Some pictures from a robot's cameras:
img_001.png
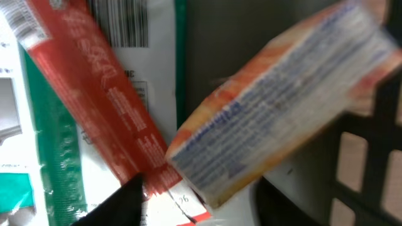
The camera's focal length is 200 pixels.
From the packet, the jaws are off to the left as seen in the photo.
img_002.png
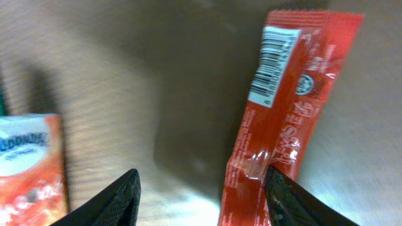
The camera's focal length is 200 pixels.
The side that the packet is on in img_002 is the right.
